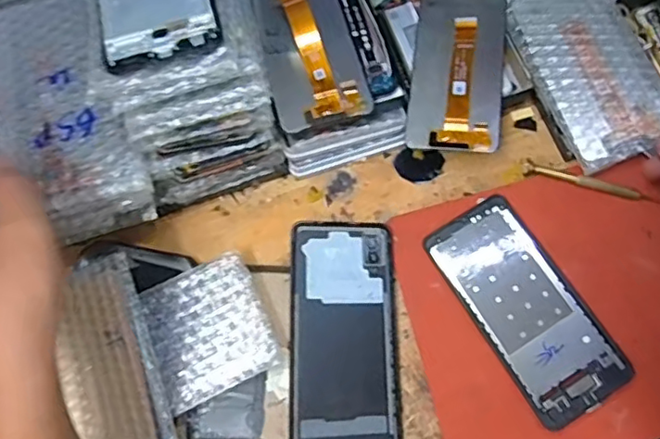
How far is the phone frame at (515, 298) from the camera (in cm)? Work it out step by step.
Edges: (463, 213), (596, 408)
Actual size ≈ 17.2 cm
Size in the image = sqrt((596 - 463)^2 + (408 - 213)^2) = 236 px
Focal length ≈ 590 px
Depth = focal length * actual size / size in the image = 590 * 17.2 / 236 = 43.0 cm
